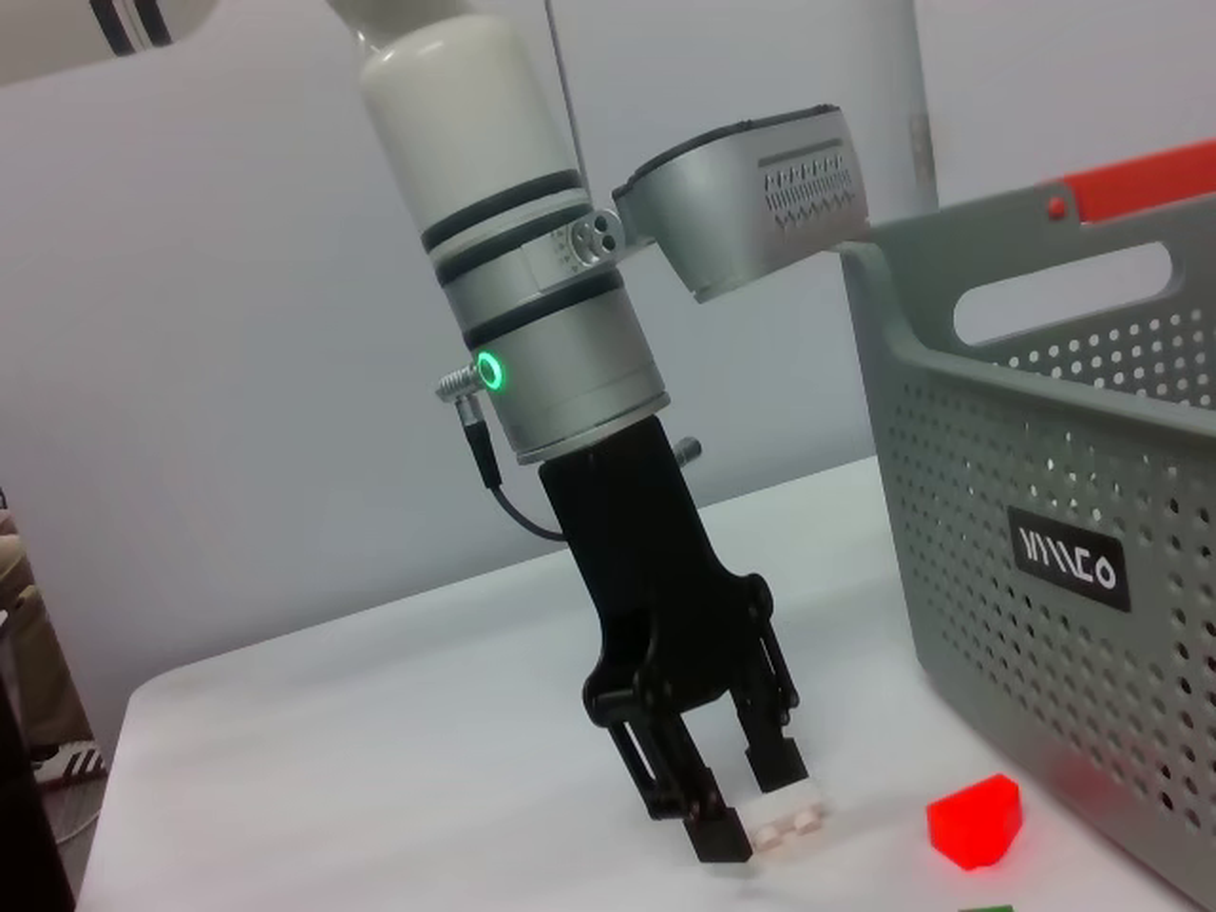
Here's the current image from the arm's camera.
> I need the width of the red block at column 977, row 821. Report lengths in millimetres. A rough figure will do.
32
